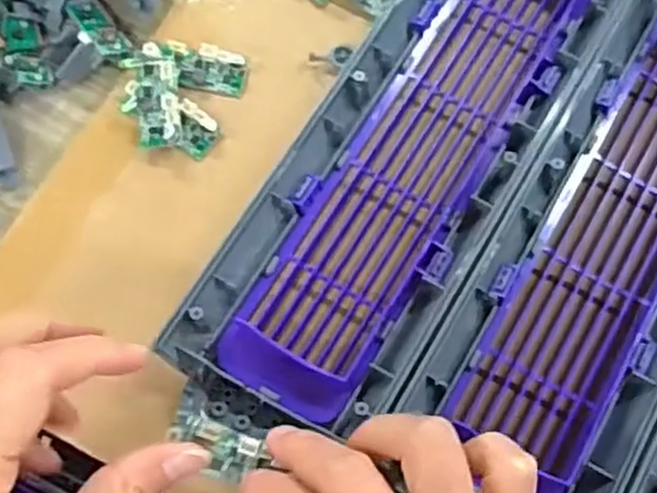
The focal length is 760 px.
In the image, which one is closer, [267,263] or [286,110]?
[267,263]

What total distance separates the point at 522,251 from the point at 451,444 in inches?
4.52

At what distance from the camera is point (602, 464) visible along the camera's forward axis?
26.7 cm

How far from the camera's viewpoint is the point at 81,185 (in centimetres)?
33.5

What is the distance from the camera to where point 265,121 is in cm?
34.7

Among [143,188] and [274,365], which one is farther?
[143,188]

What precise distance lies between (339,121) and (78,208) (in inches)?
4.46

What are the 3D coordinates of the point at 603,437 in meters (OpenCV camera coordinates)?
(0.104, 0.072, 0.273)

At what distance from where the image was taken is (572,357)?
296 millimetres

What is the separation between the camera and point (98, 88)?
0.359m

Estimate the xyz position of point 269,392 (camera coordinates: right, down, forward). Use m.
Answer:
(-0.022, 0.056, 0.287)

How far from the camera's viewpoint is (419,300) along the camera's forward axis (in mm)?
296

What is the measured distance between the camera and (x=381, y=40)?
0.335 m

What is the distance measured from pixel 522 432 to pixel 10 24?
0.279m

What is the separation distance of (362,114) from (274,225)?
64 millimetres

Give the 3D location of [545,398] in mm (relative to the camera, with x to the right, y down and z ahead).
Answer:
(86, 60, 289)

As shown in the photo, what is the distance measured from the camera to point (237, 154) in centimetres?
34.0

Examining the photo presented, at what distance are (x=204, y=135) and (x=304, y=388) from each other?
0.120m

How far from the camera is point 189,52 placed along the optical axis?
354 millimetres

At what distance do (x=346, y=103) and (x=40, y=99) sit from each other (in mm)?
139
